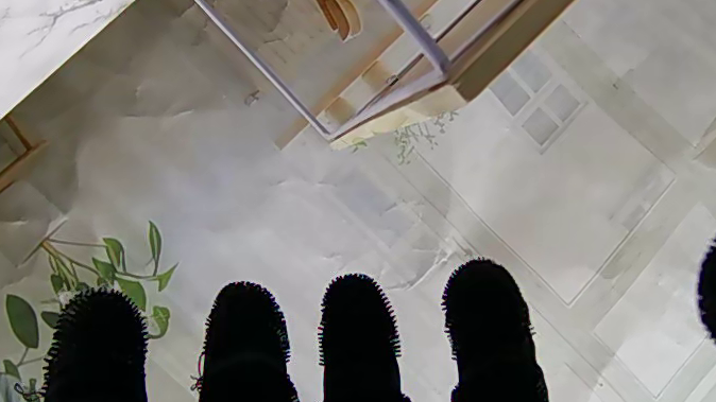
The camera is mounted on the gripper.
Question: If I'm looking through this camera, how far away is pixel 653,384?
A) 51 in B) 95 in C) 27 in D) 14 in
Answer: C) 27 in

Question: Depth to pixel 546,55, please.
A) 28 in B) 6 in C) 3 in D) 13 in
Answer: A) 28 in

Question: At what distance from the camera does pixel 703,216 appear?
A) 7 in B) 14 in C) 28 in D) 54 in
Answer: C) 28 in

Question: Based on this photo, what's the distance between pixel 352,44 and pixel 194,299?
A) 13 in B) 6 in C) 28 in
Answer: A) 13 in

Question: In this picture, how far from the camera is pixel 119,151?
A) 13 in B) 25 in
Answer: B) 25 in

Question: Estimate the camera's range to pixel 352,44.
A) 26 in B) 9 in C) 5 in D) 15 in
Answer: A) 26 in

